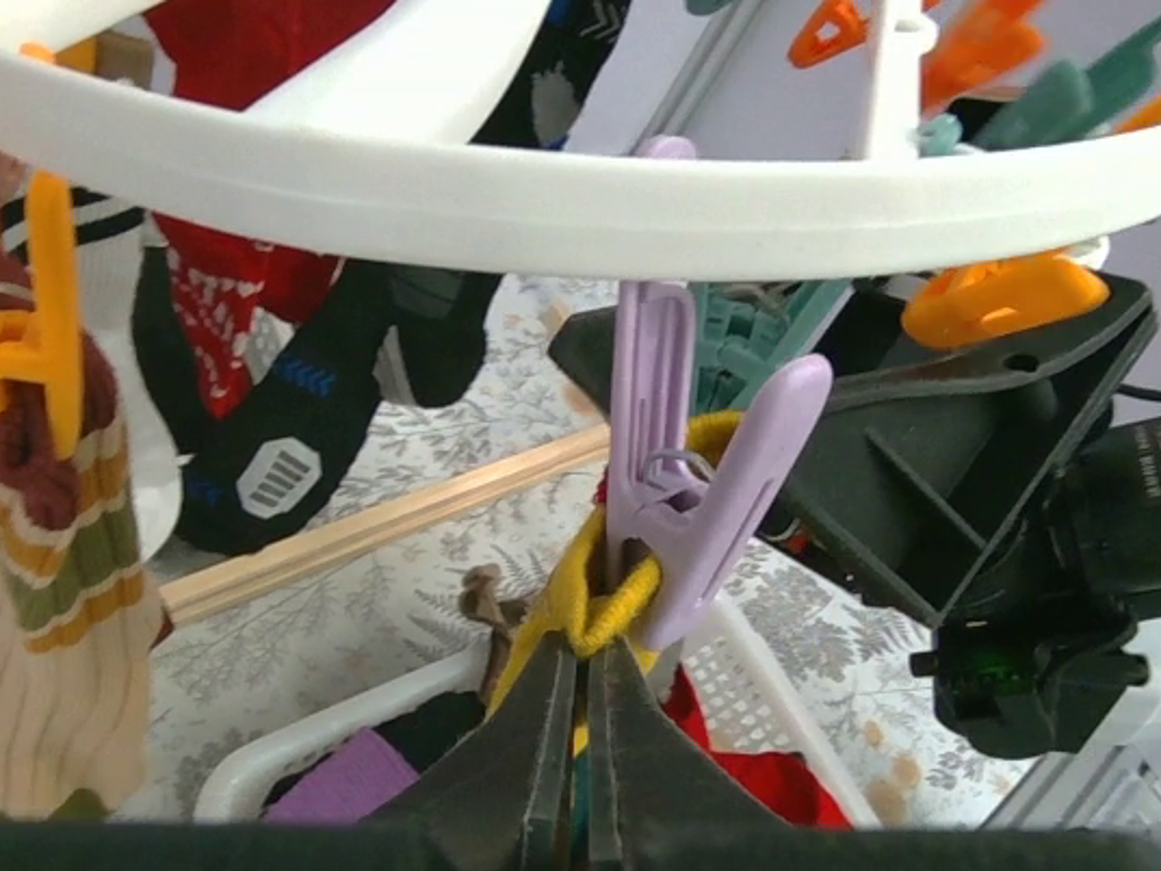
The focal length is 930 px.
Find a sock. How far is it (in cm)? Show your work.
Pixel: (271, 464)
Endpoints: (202, 547), (387, 323)
Apparent size = √((387 - 202)² + (547 - 323)²) = 291 px
Real size ≈ 16.4 cm
Depth = focal length · real size / apparent size = 930 · 16.4 / 291 = 52.4 cm
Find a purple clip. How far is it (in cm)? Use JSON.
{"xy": [685, 514], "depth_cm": 13.9}
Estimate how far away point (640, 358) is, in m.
0.134
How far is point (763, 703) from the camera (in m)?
0.604
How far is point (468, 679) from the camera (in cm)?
49.3
